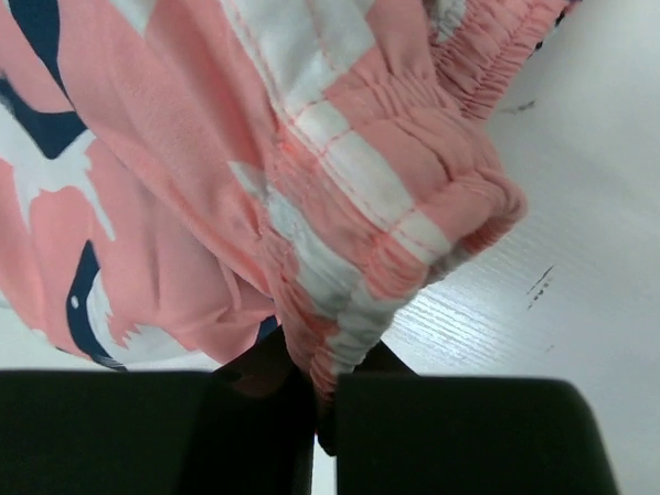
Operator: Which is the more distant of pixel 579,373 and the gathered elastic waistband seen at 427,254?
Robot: pixel 579,373
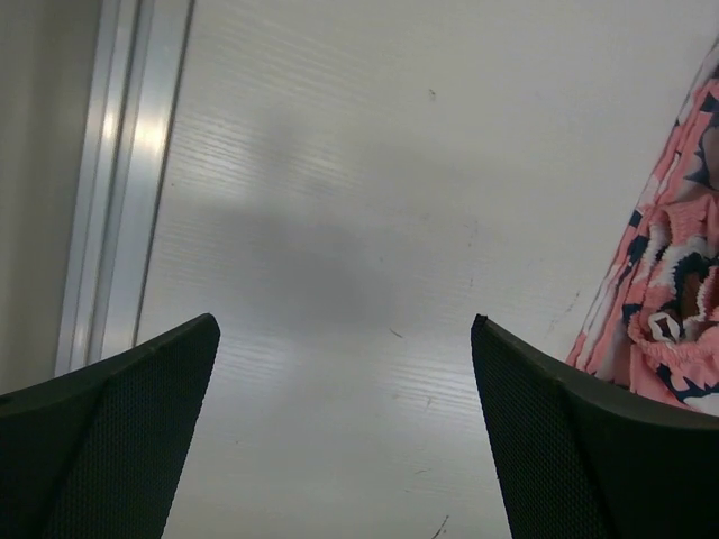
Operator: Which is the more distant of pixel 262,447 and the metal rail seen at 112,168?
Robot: pixel 262,447
